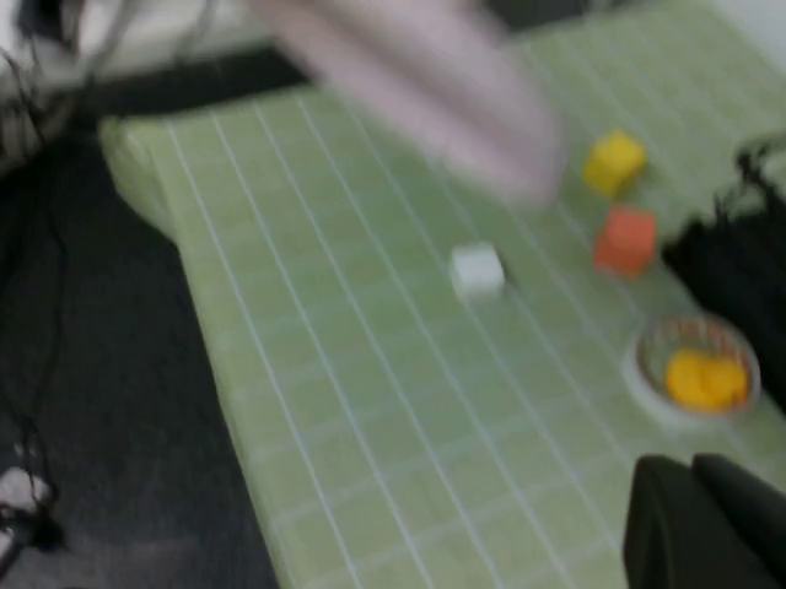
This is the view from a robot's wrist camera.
Which side of the yellow cube near (618,156) is the white cube near (475,264) not on, left or right? Answer: right
After mirroring the image left-to-right, which would appear higher, the yellow cube near (618,156) or the white cube near (475,264)? Answer: the yellow cube
To push the yellow cube near (618,156) away from the white cube near (475,264), which side of the yellow cube near (618,156) does my hand go on, left or right, from the camera's view? Answer: left
